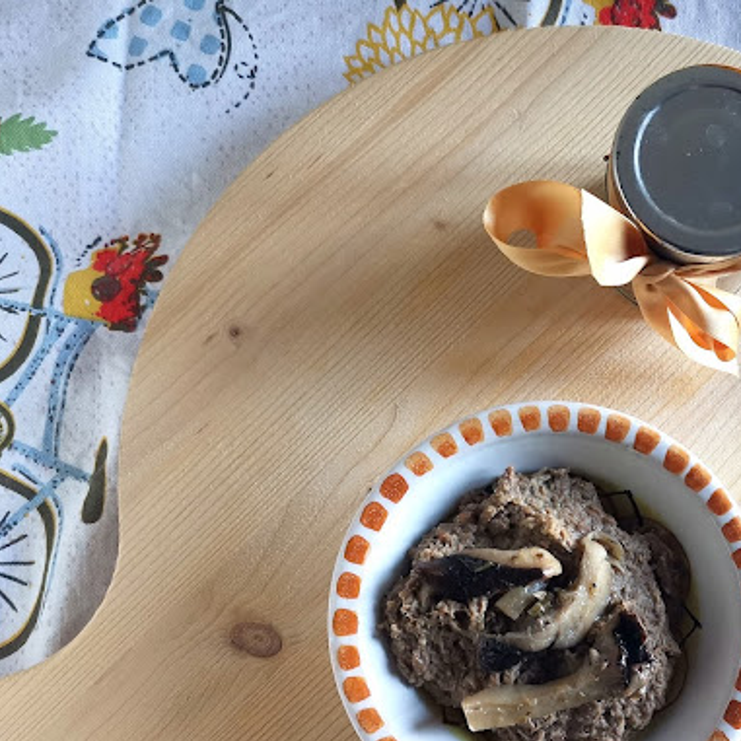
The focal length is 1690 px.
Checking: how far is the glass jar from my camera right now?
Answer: 0.659 meters
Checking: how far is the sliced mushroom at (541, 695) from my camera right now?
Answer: 0.631 meters
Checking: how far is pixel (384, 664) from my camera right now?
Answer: 0.637 meters
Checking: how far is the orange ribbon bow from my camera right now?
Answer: 0.663 meters
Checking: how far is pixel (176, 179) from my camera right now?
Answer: 0.794 meters
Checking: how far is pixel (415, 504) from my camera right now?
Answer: 0.640 meters
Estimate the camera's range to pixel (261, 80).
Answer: 0.796 meters
